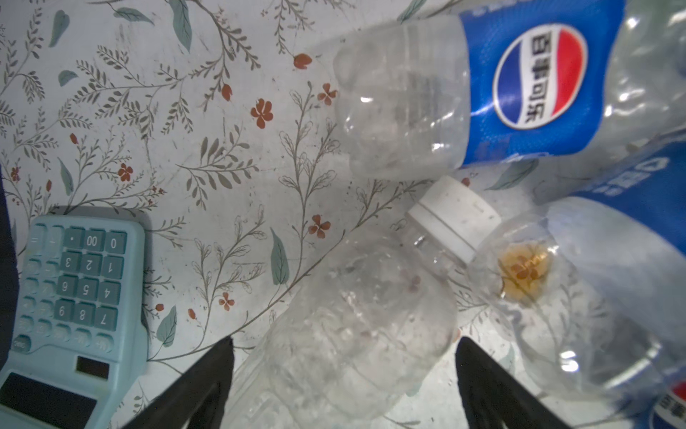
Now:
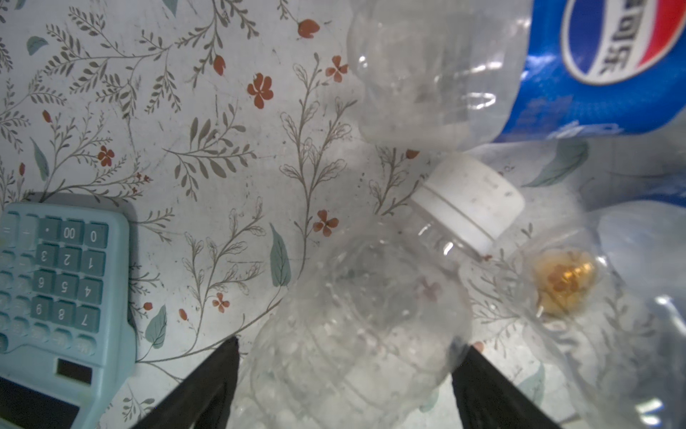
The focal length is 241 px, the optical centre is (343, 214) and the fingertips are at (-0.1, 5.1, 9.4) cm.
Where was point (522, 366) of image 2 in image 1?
[494, 349]
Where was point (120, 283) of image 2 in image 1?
[136, 285]
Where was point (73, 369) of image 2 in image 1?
[92, 366]
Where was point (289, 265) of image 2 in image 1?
[287, 264]
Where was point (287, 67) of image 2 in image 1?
[285, 93]
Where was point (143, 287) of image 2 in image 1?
[155, 290]
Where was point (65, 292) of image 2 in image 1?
[86, 294]
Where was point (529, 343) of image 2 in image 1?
[499, 327]
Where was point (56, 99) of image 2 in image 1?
[83, 123]
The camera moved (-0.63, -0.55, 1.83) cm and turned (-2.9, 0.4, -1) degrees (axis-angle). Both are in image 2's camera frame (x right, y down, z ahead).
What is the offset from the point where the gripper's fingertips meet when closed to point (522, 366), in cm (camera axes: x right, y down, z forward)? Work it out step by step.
In image 1: (494, 349)
Lens distortion: small
Without the rotation = (494, 349) rotated by (2.9, -0.4, 1) degrees = (486, 335)
Disparity in x = 486 − 522 = -36 px
Pixels from centre = 486 − 343 = 143 px
Depth = (focal length × move right − pixels from centre × move ahead) ÷ disparity = (241 × (-0.63) − 143 × 1.83) ÷ (-36) = (-151.83 − 261.69) ÷ (-36) = -413.52 ÷ (-36) = 11.5 cm
Right of the camera ≈ 8.6 cm
Down from the camera ≈ 6.8 cm
From the fingertips = (right, down, depth) − fingertips = (8.6, 6.8, 11.5) − (-0.1, 5.1, 9.4) = (8.7, 1.7, 2.1) cm
Between the fingers? no
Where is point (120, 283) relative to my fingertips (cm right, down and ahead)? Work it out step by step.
In image 1: (136, 285)
Lens distortion: small
Without the rotation = (136, 285) rotated by (2.9, -0.4, 1) degrees = (135, 269)
Disparity in x = 135 − 120 = 15 px
Pixels from centre = 135 − 343 = -208 px
Depth = (focal length × move right − pixels from centre × move ahead) ÷ disparity = (241 × (-0.63) − (-208) × 1.83) ÷ 15 = (-151.83 − (-380.64)) ÷ 15 = 228.81 ÷ 15 = 15.3 cm
Right of the camera ≈ -14.2 cm
Down from the camera ≈ 4.1 cm
From the fingertips = (right, down, depth) − fingertips = (-14.2, 4.1, 15.3) − (-0.1, 5.1, 9.4) = (-14.1, -1.0, 5.9) cm
Between the fingers? no
